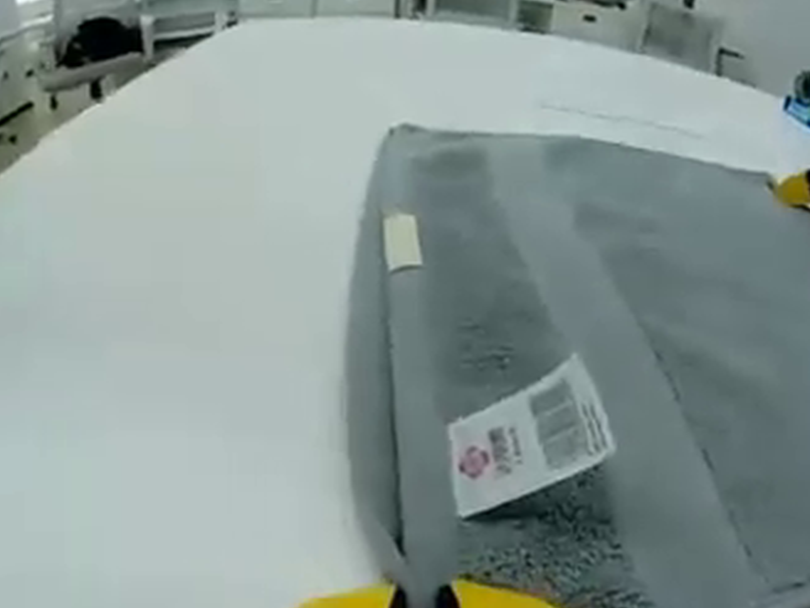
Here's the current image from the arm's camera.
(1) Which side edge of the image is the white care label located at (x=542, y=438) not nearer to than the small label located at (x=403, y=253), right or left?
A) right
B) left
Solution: B)
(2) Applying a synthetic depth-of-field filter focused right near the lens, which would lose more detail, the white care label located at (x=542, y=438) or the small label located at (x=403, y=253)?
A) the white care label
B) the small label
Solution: B)
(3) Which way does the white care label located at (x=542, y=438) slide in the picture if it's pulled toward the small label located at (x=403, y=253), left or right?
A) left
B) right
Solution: A)
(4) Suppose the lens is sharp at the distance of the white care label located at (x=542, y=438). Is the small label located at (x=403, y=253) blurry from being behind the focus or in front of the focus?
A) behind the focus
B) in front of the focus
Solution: A)
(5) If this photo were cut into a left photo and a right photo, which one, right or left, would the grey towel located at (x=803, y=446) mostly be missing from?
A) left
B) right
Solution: A)
